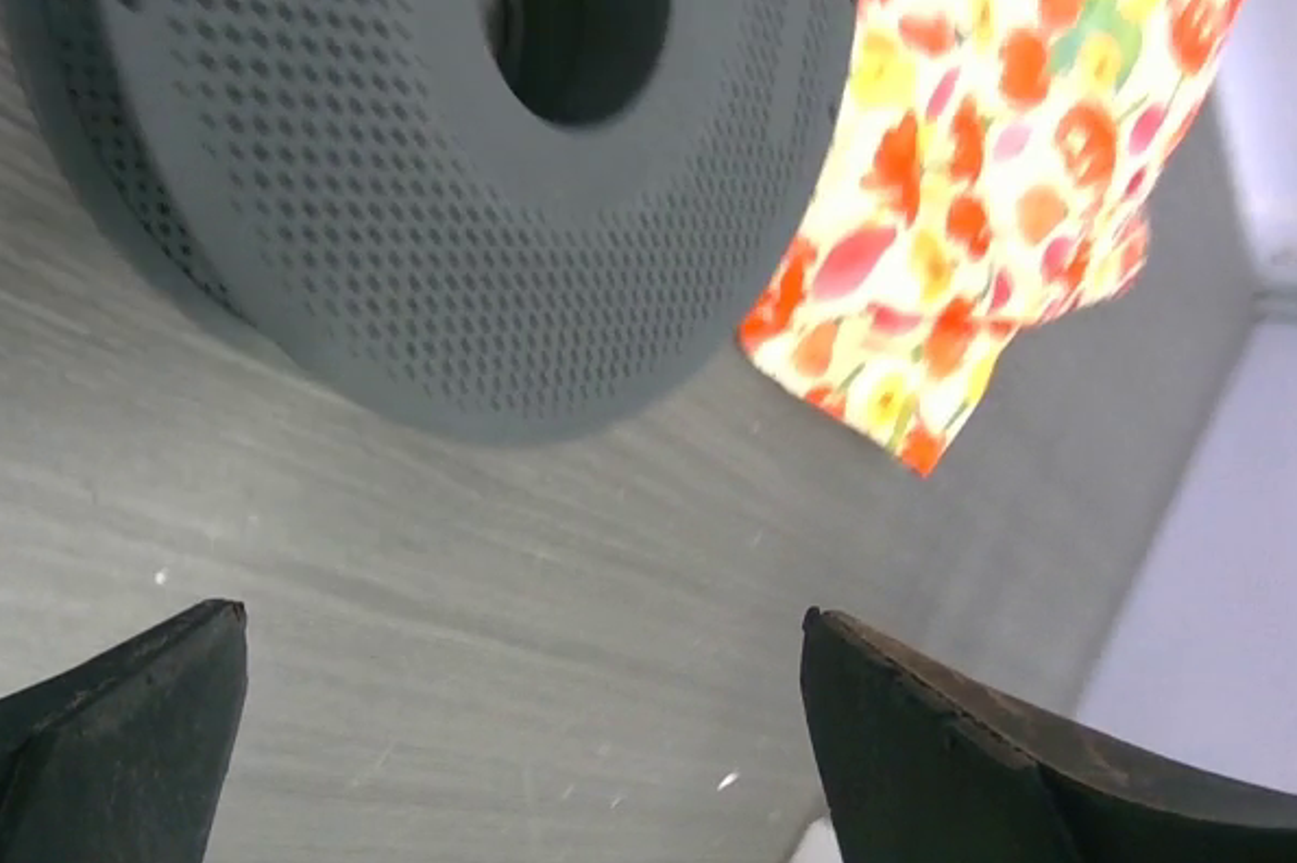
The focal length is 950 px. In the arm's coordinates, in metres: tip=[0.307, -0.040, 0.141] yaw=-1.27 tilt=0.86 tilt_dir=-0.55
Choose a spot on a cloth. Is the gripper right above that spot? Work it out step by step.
Cloth: pixel (1027, 86)
Going straight down, the gripper lands at: (194, 445)
Error right in the image ≈ 0.359 m
Error up in the image ≈ 0.101 m
Image right, in the arm's axes = (cos(yaw), sin(yaw)) = (cos(-1.27), sin(-1.27)) = (0.296, -0.955)
Image up, in the arm's axes = (-sin(yaw), cos(yaw)) = (0.955, 0.296)
Move = error right · image right + error up · image up = 0.359 · (0.296, -0.955) + 0.101 · (0.955, 0.296) = (0.203, -0.313) m
Goal = tip + move = (0.307, -0.040) + (0.203, -0.313) = (0.510, -0.353) m
Distance to move = √(0.203² + (-0.313)²) = 0.373 m
Lined up (within 0.02 m)? 0.373 ≥ 0.02, so no
